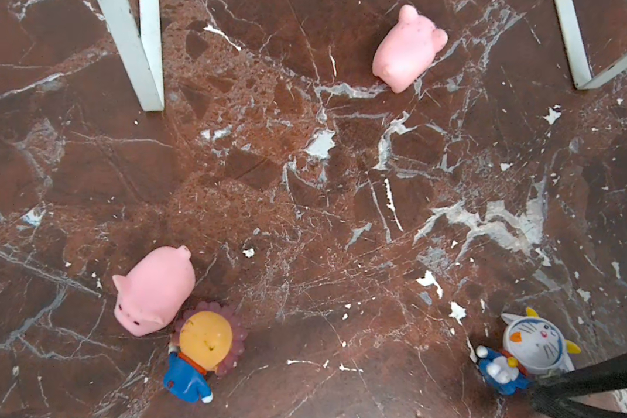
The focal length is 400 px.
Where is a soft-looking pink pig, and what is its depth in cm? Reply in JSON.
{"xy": [412, 43], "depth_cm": 23.4}
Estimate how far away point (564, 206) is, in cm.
25.1
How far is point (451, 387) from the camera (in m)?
0.226
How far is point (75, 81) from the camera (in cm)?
24.1
